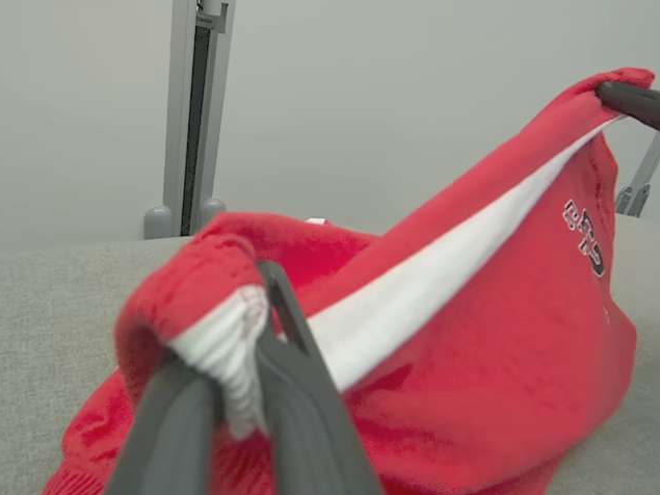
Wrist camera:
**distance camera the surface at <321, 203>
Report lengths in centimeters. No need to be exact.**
Approx. 81 cm

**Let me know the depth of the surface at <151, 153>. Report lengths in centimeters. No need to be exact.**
Approx. 63 cm

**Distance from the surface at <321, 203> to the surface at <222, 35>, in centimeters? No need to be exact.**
Approx. 29 cm

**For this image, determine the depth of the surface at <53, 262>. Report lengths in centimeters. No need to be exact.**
Approx. 31 cm

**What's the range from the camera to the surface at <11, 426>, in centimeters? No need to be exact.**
Approx. 18 cm

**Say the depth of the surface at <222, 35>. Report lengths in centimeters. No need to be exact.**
Approx. 63 cm

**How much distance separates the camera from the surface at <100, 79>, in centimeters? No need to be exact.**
Approx. 56 cm

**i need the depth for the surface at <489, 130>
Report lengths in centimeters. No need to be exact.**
Approx. 90 cm

